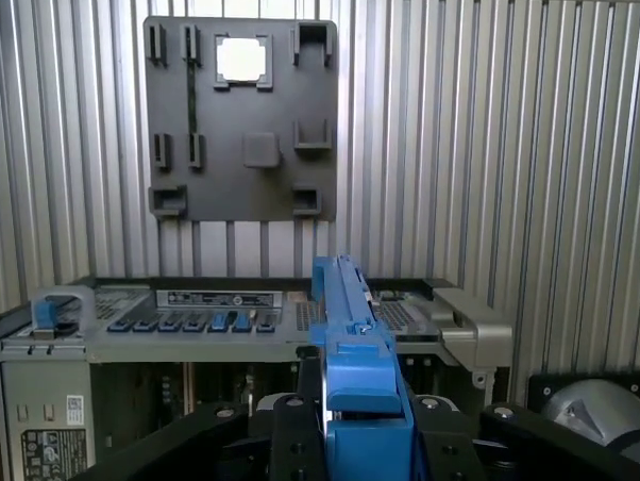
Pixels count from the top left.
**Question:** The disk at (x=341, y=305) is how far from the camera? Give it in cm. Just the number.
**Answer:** 16.8

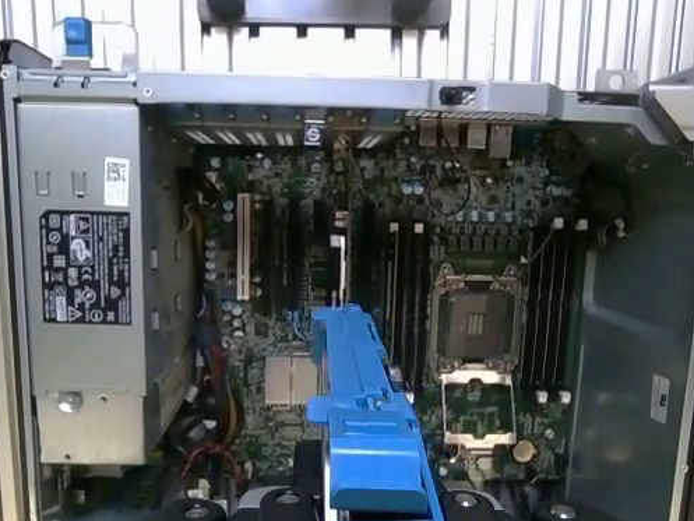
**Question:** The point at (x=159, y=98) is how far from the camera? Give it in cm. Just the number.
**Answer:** 29.7

